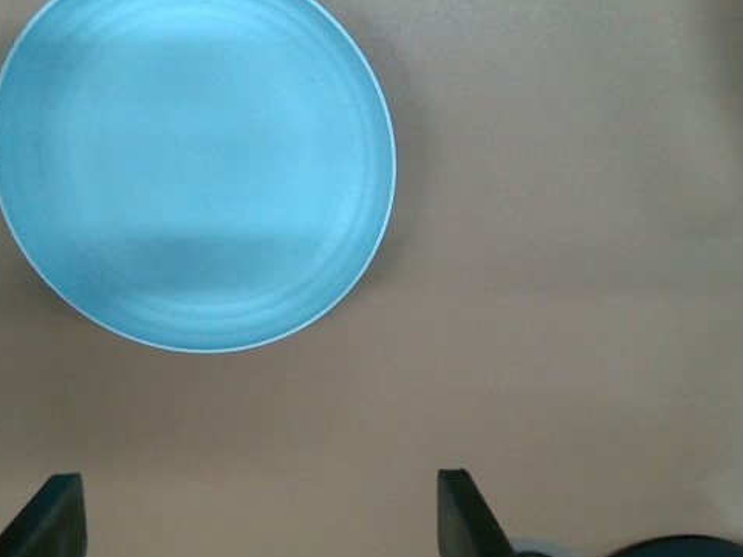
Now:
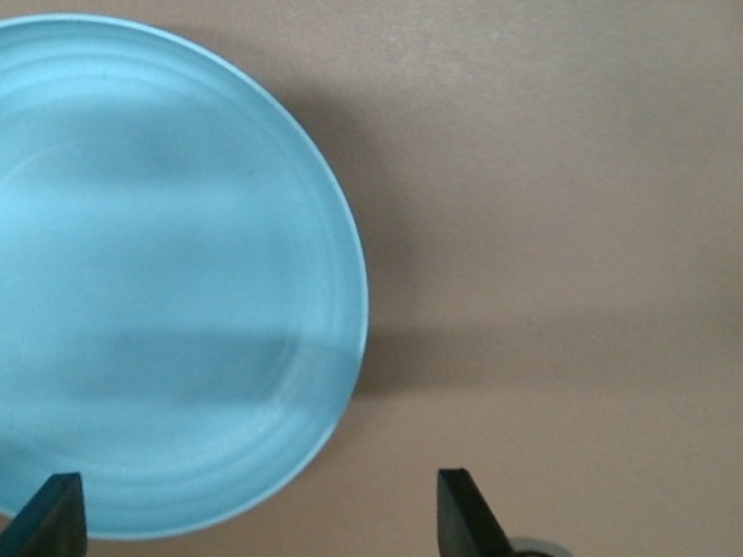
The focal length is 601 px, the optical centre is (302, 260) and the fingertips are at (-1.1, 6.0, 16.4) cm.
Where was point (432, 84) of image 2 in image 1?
[449, 19]
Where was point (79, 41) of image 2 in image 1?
out of view
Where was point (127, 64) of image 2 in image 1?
out of view
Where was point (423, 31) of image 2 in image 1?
out of view
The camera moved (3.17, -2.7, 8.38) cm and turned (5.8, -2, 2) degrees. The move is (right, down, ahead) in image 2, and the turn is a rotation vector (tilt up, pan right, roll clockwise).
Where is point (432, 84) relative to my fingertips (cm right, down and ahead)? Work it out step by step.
In image 1: (449, 19)
Lens distortion: small
Corrected for the turn = (449, 19) rotated by (-5.8, 2, -2) degrees = (459, 80)
Disparity in x = 459 − 432 = 27 px
Pixels from centre = 459 − 302 = 157 px
Depth = (focal length × move right − pixels from centre × move ahead) / disparity = (601 × 3.17 − 157 × 8.38) / 27 = (1905.17 − 1315.66) / 27 = 589.51 / 27 = 21.8 cm
Right of the camera = (x − centre x) × depth / focal length = (432 − 302) × 21.8 / 601 = 4.7 cm
Down from the camera = (y − centre y) × depth / focal length = (84 − 260) × 21.8 / 601 = -6.4 cm
From the fingertips = (right, down, depth) − fingertips = (4.7, -6.4, 21.8) − (-1.1, 6.0, 16.4) = (5.8, -12.4, 5.4) cm
If I closed now, would that point be between the fingertips? no
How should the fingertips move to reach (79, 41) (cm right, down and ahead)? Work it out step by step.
In image 1: out of view, so can't triangulate
Depth by eye ≈ 20.5 cm
Right of the camera ≈ -7.7 cm
Down from the camera ≈ -7.6 cm
From the fingertips = (right, down, depth) − fingertips = (-7.7, -7.6, 20.5) − (-1.1, 6.0, 16.4) = (-6.6, -13.6, 4.1) cm
If I closed now, would that point be between the fingertips? no
